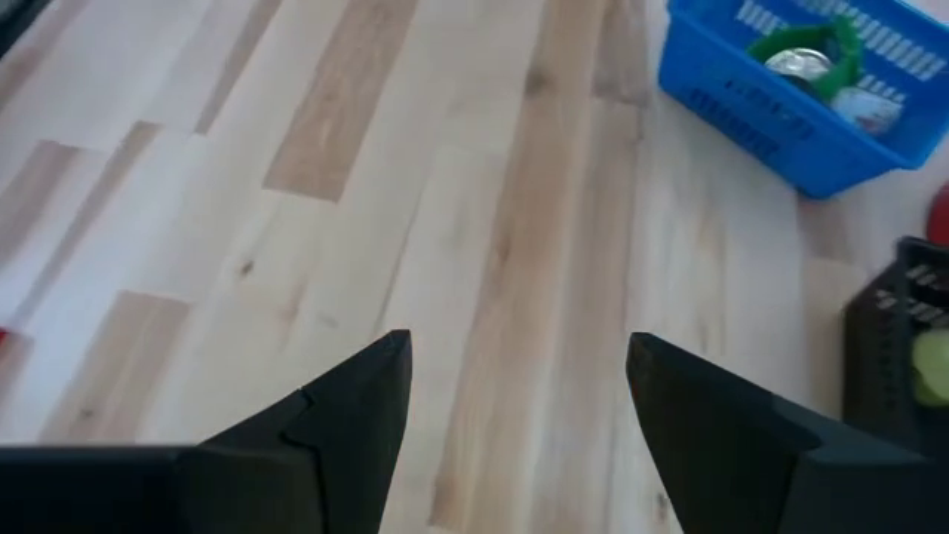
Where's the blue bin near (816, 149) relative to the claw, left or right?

right

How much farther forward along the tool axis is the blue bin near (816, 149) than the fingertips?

about 17.3 cm

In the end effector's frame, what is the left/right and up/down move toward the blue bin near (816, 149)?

right by 17.6 cm / up by 2.6 cm

